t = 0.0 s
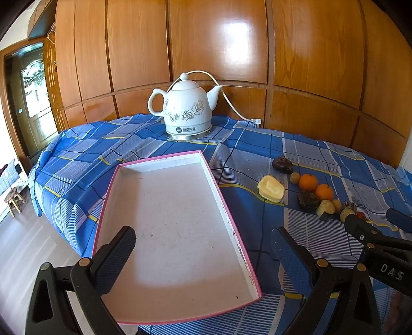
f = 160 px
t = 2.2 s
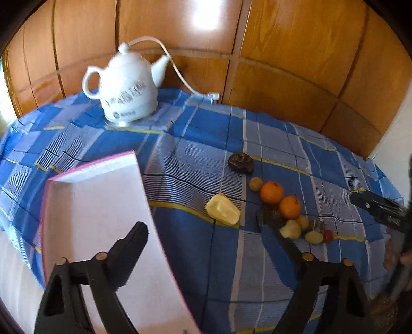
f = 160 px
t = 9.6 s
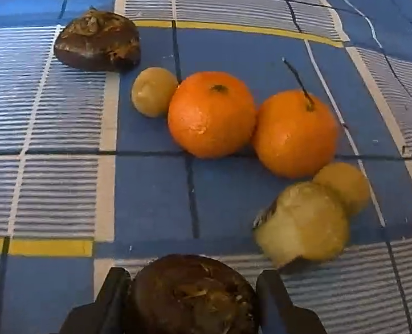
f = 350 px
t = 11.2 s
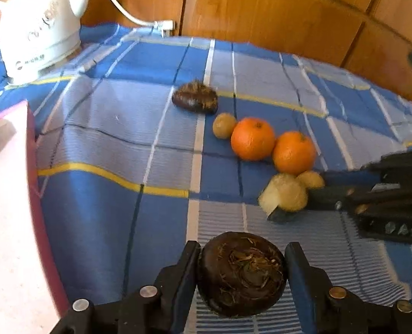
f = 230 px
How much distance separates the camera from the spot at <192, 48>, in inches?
14.8 inches
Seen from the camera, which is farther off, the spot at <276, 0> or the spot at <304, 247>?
The spot at <276, 0>
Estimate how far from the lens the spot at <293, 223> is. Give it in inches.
6.9 inches
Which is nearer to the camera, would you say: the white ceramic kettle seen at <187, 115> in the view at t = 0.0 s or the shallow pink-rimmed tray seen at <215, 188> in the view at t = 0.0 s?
The shallow pink-rimmed tray
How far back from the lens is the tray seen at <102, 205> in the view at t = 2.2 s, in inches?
8.1 inches
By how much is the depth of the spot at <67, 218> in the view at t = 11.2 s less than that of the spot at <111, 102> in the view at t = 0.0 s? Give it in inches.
24.6 inches
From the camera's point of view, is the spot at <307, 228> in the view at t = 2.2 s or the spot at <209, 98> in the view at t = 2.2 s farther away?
The spot at <209, 98> in the view at t = 2.2 s
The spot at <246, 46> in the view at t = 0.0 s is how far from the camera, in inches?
17.4 inches
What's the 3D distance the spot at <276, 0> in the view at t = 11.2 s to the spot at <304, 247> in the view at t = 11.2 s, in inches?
18.4 inches
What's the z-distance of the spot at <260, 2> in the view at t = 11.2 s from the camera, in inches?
15.1 inches
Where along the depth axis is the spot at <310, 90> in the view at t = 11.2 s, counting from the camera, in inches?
13.4 inches
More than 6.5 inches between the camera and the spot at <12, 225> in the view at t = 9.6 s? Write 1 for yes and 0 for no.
0
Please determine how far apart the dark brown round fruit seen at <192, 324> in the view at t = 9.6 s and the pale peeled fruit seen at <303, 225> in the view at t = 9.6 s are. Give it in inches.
2.2 inches
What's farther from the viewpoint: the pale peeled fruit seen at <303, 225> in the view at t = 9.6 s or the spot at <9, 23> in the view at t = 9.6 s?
The spot at <9, 23> in the view at t = 9.6 s
